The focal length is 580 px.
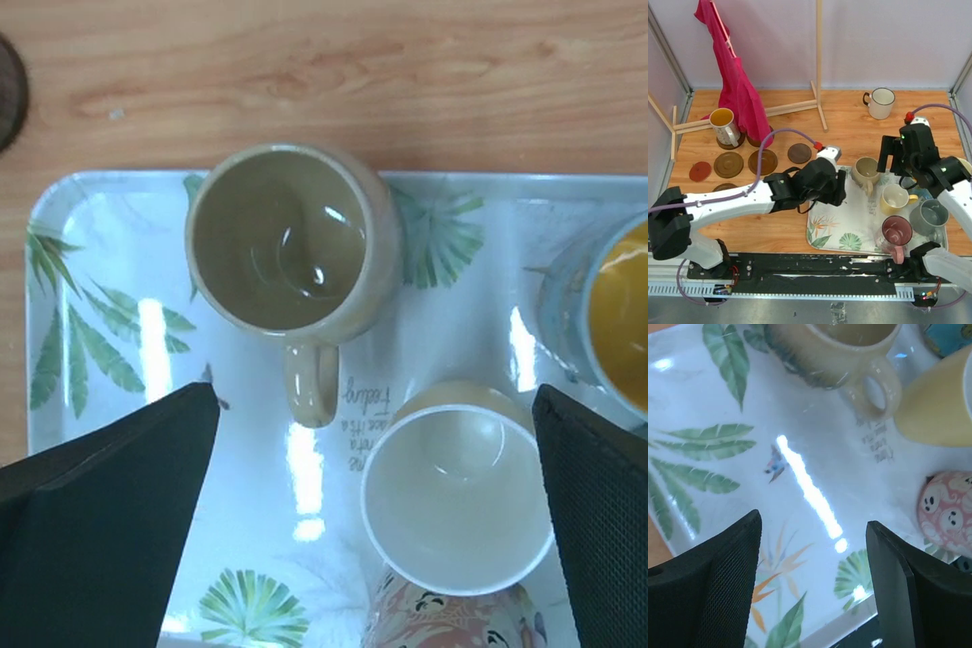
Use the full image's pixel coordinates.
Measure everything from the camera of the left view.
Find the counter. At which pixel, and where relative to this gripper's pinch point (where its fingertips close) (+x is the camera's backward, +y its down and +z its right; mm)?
(501,67), offset (-166, -163, 88)

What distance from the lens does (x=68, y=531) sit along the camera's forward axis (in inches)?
3.50

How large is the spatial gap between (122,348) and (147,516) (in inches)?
11.07

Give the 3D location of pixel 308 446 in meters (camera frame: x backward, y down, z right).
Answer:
(-0.353, 0.073, -0.008)

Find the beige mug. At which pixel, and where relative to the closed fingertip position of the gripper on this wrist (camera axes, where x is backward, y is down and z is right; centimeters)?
[285, 243], offset (-17.2, -6.2, -3.2)

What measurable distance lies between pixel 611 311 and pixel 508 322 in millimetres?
55

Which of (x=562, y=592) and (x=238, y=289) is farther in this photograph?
(x=562, y=592)

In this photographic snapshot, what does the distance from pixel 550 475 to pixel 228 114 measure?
0.299m

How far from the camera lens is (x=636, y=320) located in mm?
296

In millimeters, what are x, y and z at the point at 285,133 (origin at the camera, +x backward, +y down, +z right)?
(-349, -113, -22)

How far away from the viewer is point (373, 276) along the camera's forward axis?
0.823 ft

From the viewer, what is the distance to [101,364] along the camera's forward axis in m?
0.384

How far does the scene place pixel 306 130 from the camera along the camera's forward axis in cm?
34.5

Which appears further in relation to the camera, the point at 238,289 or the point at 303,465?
the point at 303,465

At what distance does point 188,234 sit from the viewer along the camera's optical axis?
0.264 m

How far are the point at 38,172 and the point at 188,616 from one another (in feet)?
0.984

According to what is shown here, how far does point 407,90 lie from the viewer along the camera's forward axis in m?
0.329

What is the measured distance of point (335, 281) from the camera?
33.5 centimetres

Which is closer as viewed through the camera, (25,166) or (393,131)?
(393,131)
